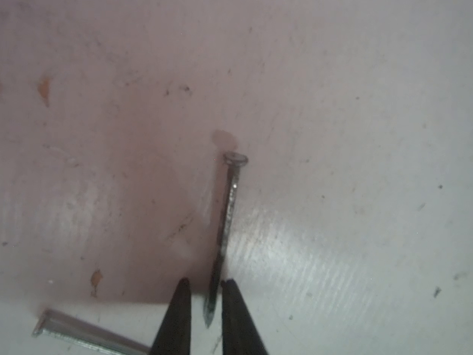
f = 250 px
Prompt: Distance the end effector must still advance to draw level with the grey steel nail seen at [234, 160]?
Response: Roughly 1.3 cm.

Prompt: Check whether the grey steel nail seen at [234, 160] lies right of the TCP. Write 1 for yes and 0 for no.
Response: 1

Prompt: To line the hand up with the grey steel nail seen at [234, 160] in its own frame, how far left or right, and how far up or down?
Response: Right 1.0 cm, then up 4.6 cm.

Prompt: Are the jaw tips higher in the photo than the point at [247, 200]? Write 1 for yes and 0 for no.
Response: 0.

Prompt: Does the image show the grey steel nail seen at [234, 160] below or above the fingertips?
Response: Above.

